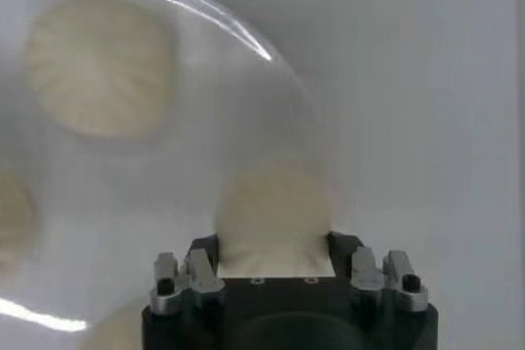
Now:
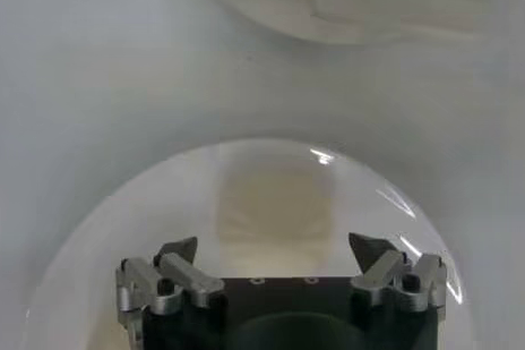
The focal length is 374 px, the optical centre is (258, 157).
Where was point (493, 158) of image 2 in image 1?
[359, 11]
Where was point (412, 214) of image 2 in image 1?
[264, 55]
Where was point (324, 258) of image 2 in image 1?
[170, 112]
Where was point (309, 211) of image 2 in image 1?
[147, 55]
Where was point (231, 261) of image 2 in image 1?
[54, 115]
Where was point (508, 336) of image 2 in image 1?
[380, 197]
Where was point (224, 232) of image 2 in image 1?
[42, 80]
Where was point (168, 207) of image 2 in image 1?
out of view
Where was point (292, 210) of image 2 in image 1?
[126, 53]
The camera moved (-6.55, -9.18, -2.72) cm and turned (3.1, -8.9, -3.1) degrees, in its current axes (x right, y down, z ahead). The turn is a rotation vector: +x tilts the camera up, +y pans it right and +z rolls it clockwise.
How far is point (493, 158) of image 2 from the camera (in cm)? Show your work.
Same point in image 1: (359, 11)
Lens distortion: small
Corrected for the turn = (359, 11) rotated by (-3.1, 8.9, 3.1) degrees = (430, 34)
Shift in y = 34 − 158 = -124 px
Pixels from centre = 34 − 157 = -123 px
Depth = (focal length × move down − pixels from centre × move ahead) / shift = (374 × (-9.18) − (-123) × (-2.72)) / (-124) = (-3433.32 − 334.56) / (-124) = -3767.88 / (-124) = 30.4 cm
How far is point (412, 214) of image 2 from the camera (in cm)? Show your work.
Same point in image 1: (264, 55)
Lens distortion: small
Corrected for the turn = (264, 55) rotated by (-3.1, 8.9, 3.1) degrees = (327, 77)
Shift in y = 77 − 214 = -137 px
Pixels from centre = 77 − 157 = -80 px
Depth = (focal length × move down − pixels from centre × move ahead) / shift = (374 × (-9.18) − (-80) × (-2.72)) / (-137) = (-3433.32 − 217.6) / (-137) = -3650.92 / (-137) = 26.6 cm
